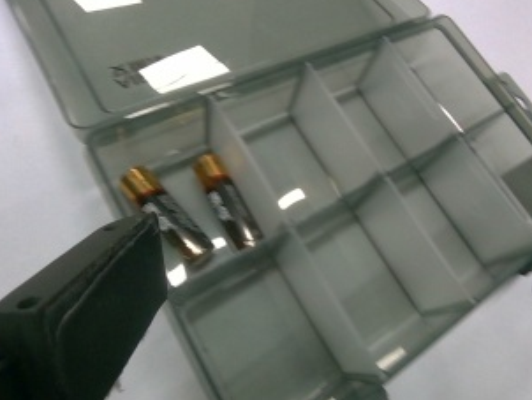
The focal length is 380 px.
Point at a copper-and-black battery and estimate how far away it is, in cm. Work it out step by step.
Pixel: (141, 187)
Opposite edges: (127, 171), (207, 258)
Apparent size = sqrt((207 - 127)**2 + (258 - 171)**2) = 118 px
Actual size ~ 4.9 cm
Distance = focal length * actual size / apparent size = 380 * 4.9 / 118 = 15.8 cm
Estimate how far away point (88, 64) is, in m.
0.19
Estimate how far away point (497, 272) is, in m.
0.20
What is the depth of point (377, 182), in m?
0.17
